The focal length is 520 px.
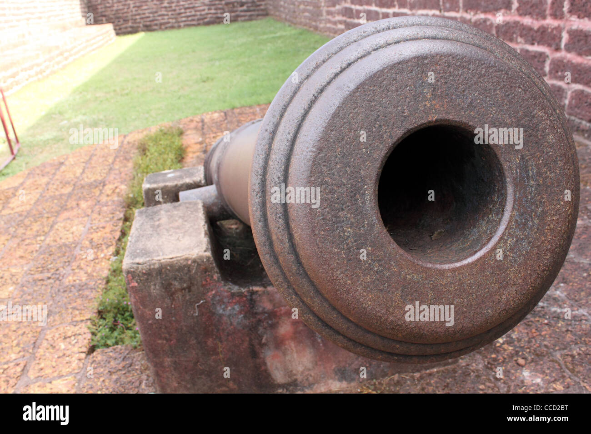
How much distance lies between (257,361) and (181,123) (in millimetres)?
4665

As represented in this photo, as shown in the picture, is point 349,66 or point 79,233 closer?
point 349,66

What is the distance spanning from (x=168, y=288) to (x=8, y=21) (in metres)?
11.8

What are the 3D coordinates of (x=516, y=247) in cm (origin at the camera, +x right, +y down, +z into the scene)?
(59, 8, 138)

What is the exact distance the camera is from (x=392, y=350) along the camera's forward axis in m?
1.47

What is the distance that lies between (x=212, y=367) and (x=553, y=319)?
63.6 inches

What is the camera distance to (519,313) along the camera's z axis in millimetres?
1509

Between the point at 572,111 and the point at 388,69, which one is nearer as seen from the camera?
the point at 388,69

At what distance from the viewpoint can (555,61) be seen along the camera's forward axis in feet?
13.1

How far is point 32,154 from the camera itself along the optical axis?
19.5 feet

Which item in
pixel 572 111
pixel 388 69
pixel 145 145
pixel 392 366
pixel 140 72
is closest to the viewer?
pixel 388 69

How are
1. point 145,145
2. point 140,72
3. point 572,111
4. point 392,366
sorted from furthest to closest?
point 140,72 > point 145,145 > point 572,111 > point 392,366

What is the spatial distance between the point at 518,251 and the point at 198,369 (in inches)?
57.4

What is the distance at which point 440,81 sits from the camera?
4.25 feet

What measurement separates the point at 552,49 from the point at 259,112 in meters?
3.31

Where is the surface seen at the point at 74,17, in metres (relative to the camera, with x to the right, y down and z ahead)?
(-6.69, -6.03, 15.62)

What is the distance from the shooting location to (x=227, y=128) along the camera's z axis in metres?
5.93

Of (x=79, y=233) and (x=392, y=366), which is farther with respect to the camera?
(x=79, y=233)

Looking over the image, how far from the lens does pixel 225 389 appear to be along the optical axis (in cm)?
231

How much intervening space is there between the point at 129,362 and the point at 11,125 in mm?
5259

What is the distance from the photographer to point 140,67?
1009cm

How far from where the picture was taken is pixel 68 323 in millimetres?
3014

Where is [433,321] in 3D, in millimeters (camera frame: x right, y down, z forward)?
(369, 278, 1374)
